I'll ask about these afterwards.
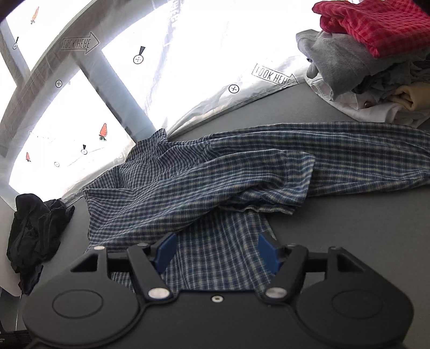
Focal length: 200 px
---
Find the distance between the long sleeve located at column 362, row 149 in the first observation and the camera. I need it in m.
0.218
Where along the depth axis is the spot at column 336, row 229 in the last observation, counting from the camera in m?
0.190
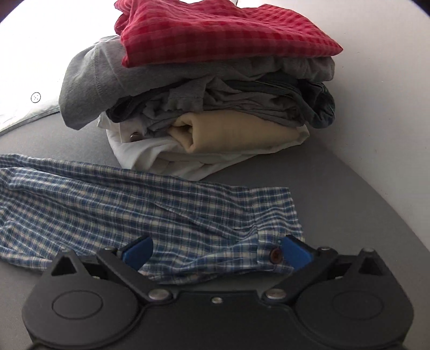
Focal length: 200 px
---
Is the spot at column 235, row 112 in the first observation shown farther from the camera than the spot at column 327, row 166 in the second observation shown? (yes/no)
yes
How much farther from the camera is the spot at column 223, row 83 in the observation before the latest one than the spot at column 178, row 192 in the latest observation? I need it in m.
0.336
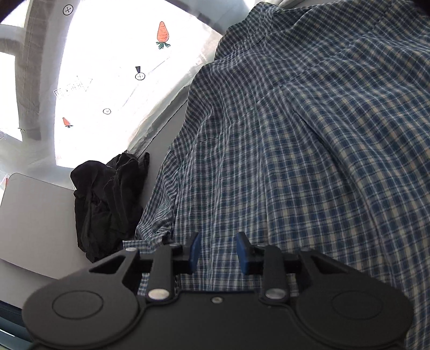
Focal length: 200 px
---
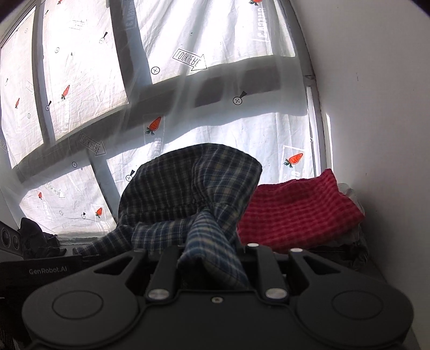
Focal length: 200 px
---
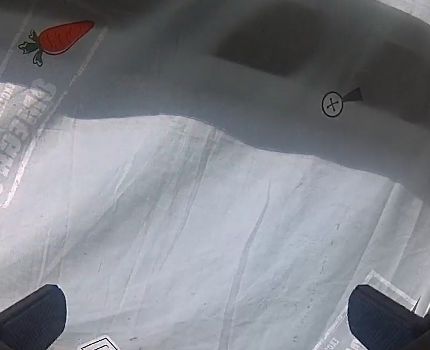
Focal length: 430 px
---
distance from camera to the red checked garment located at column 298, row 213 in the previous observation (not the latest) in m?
0.391
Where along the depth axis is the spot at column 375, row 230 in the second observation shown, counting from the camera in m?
0.218
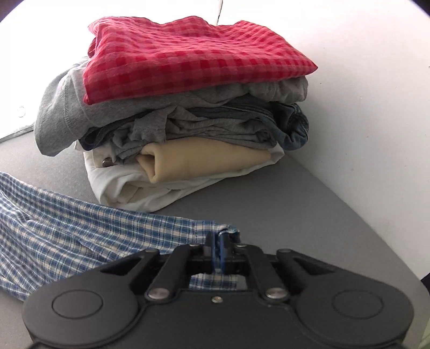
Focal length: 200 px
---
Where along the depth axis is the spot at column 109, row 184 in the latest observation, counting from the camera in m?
0.182
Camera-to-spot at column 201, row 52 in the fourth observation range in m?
0.520
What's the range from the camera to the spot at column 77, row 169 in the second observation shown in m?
0.176
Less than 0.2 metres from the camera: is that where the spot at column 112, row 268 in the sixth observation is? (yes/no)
yes
